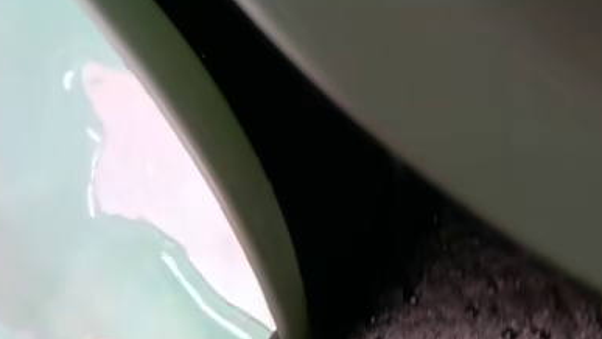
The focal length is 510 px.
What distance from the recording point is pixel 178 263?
109mm

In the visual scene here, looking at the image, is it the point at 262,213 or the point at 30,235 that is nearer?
the point at 262,213

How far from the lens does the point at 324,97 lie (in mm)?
74

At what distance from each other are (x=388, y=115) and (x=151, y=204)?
5.6 centimetres

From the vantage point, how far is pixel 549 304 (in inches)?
3.00

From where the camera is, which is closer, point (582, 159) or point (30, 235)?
point (582, 159)

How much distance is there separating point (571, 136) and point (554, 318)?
3.1 cm

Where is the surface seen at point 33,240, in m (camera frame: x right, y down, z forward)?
(-0.070, 0.019, 0.131)

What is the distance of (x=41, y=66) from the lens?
0.097 meters

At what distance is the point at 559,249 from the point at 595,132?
0.060 ft

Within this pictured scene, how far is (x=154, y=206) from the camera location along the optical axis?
103 mm

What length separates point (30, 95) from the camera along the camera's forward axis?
10.3cm

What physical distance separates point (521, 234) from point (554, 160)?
0.041 ft

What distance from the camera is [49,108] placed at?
0.335ft

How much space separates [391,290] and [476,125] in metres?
0.035

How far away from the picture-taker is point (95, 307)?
133 mm

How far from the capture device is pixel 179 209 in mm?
99

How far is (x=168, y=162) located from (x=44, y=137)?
1.35 inches

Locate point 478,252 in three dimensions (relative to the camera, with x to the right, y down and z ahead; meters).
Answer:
(0.027, 0.013, 0.077)

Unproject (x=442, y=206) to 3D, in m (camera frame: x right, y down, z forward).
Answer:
(0.021, 0.005, 0.075)

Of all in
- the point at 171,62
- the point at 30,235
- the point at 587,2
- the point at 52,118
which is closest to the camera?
the point at 587,2

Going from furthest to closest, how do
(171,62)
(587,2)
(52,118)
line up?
1. (52,118)
2. (171,62)
3. (587,2)

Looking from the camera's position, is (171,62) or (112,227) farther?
(112,227)
